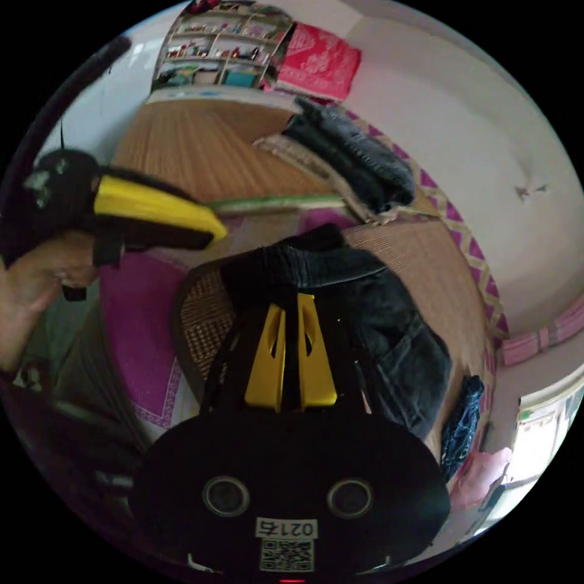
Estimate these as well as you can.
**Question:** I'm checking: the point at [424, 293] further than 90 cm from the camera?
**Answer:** no

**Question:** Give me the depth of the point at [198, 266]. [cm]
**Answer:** 22 cm or so.

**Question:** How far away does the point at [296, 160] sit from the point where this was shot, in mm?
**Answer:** 391 mm or so.

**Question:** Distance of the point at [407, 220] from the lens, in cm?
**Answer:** It's 64 cm away.

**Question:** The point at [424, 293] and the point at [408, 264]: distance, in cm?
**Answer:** Looks like 10 cm.

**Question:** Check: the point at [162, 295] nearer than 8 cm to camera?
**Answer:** no

